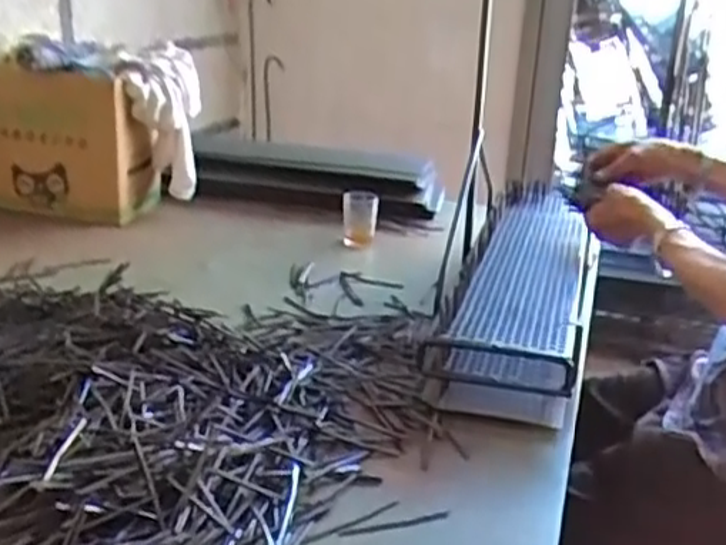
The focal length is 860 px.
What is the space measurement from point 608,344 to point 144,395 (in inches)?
76.94

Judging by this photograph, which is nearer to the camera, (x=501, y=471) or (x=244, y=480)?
(x=244, y=480)

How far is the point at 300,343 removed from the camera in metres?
1.02

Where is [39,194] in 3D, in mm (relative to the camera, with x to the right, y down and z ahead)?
(-561, -135, 1489)

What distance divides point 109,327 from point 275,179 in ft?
2.42

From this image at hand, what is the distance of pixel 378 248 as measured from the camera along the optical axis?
4.535 feet

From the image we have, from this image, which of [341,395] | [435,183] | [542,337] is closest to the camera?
[341,395]

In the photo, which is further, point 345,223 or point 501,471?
point 345,223

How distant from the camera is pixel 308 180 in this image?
1.57m

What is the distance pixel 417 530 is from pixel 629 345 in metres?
1.93

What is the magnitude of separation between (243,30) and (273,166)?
1032 mm

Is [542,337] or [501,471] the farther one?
[542,337]

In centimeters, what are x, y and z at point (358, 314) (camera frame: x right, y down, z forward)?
(-0.5, 5.5, 111.0)

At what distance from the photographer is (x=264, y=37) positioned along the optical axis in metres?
2.21

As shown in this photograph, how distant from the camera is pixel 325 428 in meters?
0.82

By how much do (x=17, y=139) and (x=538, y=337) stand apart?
3.035ft

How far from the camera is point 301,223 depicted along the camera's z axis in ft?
4.77

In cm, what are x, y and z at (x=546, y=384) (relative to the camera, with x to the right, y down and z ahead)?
(17.9, 10.9, 83.2)

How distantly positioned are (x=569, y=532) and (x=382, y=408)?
0.24m

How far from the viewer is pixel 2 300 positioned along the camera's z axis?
981 millimetres

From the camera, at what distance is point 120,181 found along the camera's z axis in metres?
1.46

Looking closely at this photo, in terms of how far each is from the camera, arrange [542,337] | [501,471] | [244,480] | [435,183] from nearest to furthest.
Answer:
[244,480], [501,471], [542,337], [435,183]

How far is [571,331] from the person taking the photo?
921 millimetres
